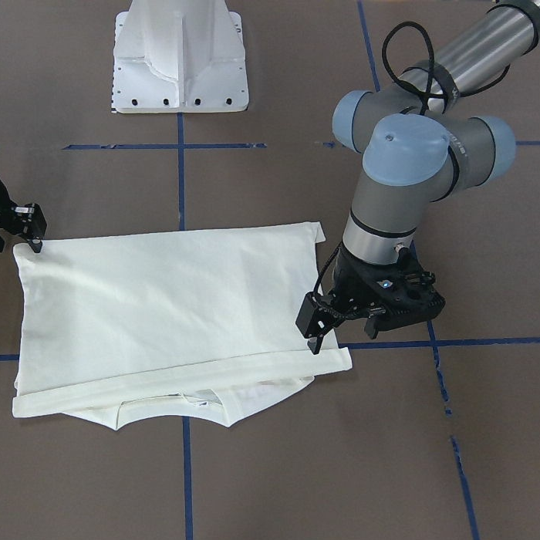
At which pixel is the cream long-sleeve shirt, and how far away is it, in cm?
(118, 332), 82.9 cm
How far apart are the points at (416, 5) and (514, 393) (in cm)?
86.8
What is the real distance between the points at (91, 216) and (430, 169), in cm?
59.0
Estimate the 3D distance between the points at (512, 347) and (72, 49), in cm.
99.1
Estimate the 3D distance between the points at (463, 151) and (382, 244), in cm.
12.5
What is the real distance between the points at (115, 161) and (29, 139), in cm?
16.8
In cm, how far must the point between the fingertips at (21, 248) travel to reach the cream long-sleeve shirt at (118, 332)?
21.7
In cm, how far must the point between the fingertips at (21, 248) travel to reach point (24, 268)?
3.9
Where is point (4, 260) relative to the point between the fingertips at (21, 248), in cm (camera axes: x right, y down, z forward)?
-3.3, 1.8, 1.2
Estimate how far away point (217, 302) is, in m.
0.861
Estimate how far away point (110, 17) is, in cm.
112.7
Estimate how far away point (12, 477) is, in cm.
75.0
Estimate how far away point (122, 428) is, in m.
0.776
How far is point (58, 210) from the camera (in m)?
0.930
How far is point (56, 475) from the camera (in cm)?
75.2
